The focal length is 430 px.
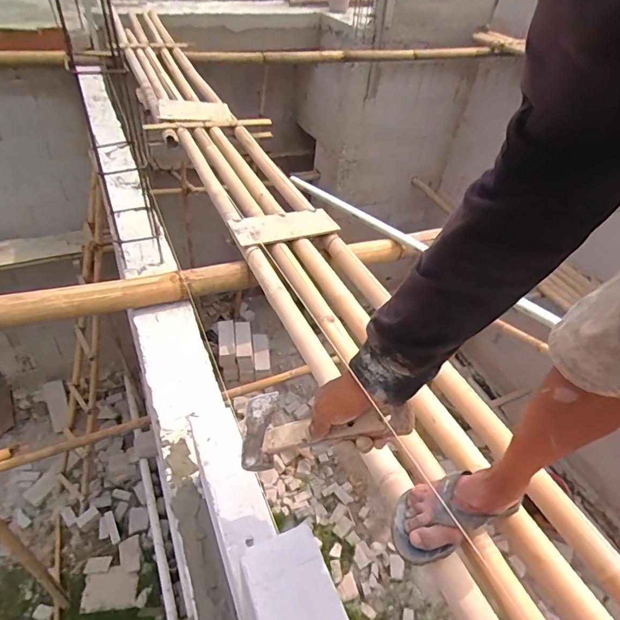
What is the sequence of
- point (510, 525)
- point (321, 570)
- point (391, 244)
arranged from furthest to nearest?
point (391, 244), point (510, 525), point (321, 570)

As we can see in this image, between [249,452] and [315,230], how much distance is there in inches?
36.62

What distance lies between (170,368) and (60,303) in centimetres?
31.6

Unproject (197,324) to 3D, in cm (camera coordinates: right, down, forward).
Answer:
(-31.2, 4.0, 119.5)

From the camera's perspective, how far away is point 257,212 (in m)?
1.500

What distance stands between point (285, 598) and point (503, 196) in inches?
15.49

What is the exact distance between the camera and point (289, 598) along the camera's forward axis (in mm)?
392

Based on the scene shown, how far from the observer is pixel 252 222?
133.5 cm

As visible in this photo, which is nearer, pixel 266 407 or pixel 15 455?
pixel 266 407

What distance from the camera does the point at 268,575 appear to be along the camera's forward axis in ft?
1.317

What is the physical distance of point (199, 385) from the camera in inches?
41.16

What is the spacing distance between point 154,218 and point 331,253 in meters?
0.567

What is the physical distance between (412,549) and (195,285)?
833 mm

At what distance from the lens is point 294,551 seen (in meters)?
0.417

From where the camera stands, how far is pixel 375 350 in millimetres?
428

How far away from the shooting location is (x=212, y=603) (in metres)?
0.702

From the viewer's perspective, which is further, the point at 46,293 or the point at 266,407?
the point at 46,293

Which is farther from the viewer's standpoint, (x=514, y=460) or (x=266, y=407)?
(x=514, y=460)

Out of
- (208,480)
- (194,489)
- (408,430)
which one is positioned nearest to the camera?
(408,430)

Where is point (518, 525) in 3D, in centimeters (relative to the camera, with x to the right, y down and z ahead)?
(36.3, 37.4, 75.1)

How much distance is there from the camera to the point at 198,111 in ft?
6.408

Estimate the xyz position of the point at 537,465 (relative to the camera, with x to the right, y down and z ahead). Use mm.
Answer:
(346, 236, 657)

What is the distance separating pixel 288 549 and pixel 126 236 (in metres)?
1.445
